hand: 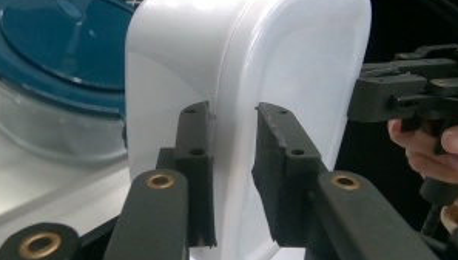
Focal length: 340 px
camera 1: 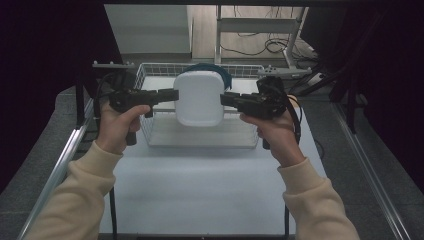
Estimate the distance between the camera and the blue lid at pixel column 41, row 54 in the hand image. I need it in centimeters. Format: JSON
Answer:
{"answer_cm": 18.8}
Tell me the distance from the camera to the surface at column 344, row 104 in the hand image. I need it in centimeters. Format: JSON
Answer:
{"answer_cm": 20.3}
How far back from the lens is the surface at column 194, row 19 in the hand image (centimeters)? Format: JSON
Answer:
{"answer_cm": 13.8}
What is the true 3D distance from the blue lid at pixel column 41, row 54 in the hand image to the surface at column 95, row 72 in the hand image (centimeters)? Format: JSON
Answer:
{"answer_cm": 3.1}
